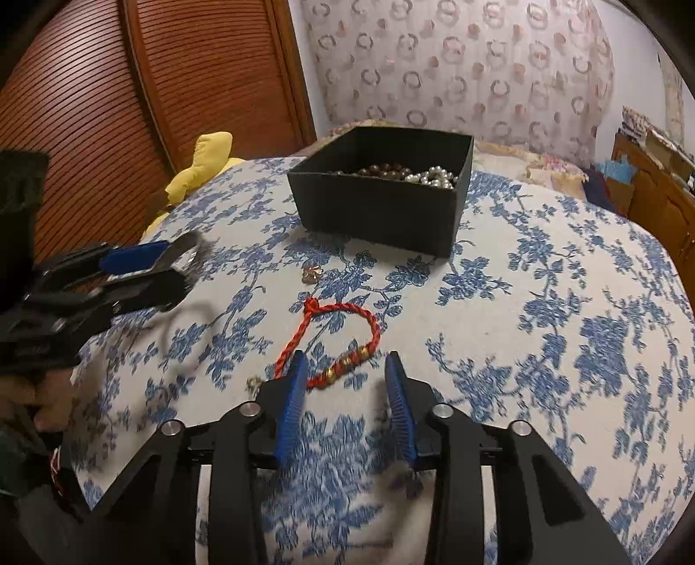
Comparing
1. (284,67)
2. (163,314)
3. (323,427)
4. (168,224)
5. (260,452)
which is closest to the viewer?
(260,452)

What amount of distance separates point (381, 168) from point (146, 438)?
0.33 metres

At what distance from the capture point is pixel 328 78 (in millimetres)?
1677

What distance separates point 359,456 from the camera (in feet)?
0.36

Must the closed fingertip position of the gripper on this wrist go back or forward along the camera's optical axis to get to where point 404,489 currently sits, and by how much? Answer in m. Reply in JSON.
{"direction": "back", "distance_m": 0.033}

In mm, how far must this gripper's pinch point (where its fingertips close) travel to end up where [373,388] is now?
19

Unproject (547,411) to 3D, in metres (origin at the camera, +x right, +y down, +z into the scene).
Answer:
(0.107, 0.063, 0.101)

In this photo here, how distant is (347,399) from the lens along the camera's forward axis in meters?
0.13

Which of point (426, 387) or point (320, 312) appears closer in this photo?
point (426, 387)

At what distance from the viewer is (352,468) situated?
0.11m

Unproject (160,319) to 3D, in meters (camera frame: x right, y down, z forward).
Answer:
(-0.161, 0.023, 0.193)

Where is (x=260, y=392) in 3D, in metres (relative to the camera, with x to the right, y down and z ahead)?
(-0.031, 0.036, 0.089)

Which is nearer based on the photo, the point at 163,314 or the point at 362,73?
the point at 163,314

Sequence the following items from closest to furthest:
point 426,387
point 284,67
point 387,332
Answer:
point 426,387 < point 387,332 < point 284,67

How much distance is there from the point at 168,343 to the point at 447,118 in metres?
2.13

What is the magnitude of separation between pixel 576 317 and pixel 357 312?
0.500 ft

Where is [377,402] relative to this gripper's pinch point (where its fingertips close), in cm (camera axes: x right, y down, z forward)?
(1.5, 1.9, -0.2)

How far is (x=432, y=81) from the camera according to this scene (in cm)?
140.4

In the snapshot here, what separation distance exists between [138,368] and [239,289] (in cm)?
11.1

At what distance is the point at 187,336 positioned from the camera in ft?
0.57

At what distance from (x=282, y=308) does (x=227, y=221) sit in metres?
0.16

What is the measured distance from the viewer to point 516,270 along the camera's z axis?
16.5cm

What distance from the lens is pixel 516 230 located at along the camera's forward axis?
7.54 inches

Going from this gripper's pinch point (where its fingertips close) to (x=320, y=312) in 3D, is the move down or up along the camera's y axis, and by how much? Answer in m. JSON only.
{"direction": "up", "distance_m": 0.024}

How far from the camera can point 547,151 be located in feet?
4.36

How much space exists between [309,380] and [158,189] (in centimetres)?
93.1

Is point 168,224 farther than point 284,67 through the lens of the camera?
No
